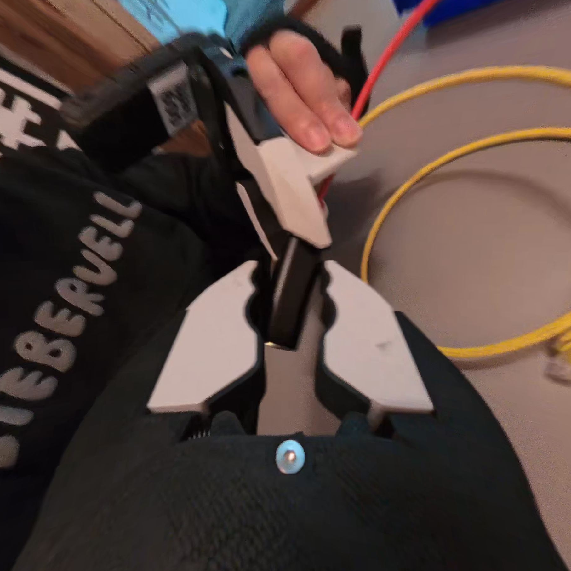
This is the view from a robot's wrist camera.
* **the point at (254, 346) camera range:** 79 mm
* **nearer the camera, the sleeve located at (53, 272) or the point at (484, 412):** the point at (484, 412)
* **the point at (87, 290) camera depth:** 300 mm
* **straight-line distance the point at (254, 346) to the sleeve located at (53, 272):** 330 mm
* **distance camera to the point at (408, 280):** 216 mm
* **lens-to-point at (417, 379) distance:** 69 mm
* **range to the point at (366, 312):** 92 mm
